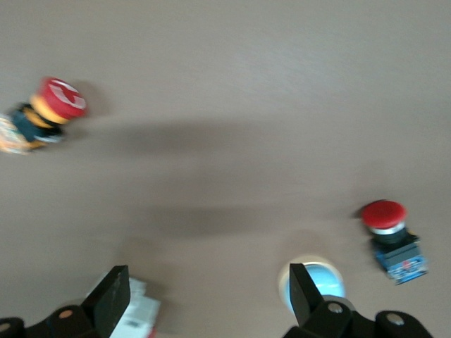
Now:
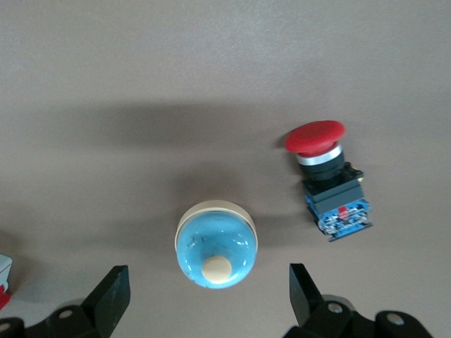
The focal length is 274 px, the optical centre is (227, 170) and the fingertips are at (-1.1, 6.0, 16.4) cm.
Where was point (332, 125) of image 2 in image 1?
[397, 208]
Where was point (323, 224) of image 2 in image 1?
[391, 273]
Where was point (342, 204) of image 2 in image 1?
[405, 259]
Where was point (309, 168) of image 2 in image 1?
[381, 236]
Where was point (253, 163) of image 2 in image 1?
[336, 228]
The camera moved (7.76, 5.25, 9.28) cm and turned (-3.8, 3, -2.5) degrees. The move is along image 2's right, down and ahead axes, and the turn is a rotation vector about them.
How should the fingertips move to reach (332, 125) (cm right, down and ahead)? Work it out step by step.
In image 1: (397, 208)
Lens distortion: small
Corrected for the turn = (397, 208) rotated by (3.8, -3, 2.5) degrees = (375, 196)
Parallax in y = 196 - 125 = 71 px
Pixels from centre = 196 - 170 = 26 px
Depth = (focal length × move down - pixels from centre × move ahead) / parallax = (274 × 5.25 - 26 × 9.28) / 71 = (1438.5 - 241.28) / 71 = 1197.22 / 71 = 16.9 cm
Right of the camera = (x - centre x) × depth / focal length = (332 - 227) × 16.9 / 274 = 6.5 cm
Down from the camera = (y - centre y) × depth / focal length = (125 - 170) × 16.9 / 274 = -2.8 cm
Offset = (right, down, depth) - fingertips = (6.5, -2.8, 16.9) - (-1.1, 6.0, 16.4) = (7.6, -8.8, 0.5) cm
Between the fingers? no
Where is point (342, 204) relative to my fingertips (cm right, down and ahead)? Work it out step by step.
In image 1: (405, 259)
Lens distortion: small
Corrected for the turn = (405, 259) rotated by (3.8, -3, 2.5) degrees = (379, 244)
Parallax in y = 244 - 204 = 40 px
Pixels from centre = 244 - 170 = 74 px
Depth = (focal length × move down - pixels from centre × move ahead) / parallax = (274 × 5.25 - 74 × 9.28) / 40 = (1438.5 - 686.72) / 40 = 751.78 / 40 = 18.8 cm
Right of the camera = (x - centre x) × depth / focal length = (342 - 227) × 18.8 / 274 = 7.9 cm
Down from the camera = (y - centre y) × depth / focal length = (204 - 170) × 18.8 / 274 = 2.3 cm
Offset = (right, down, depth) - fingertips = (7.9, 2.3, 18.8) - (-1.1, 6.0, 16.4) = (9.0, -3.7, 2.4) cm
Between the fingers? no
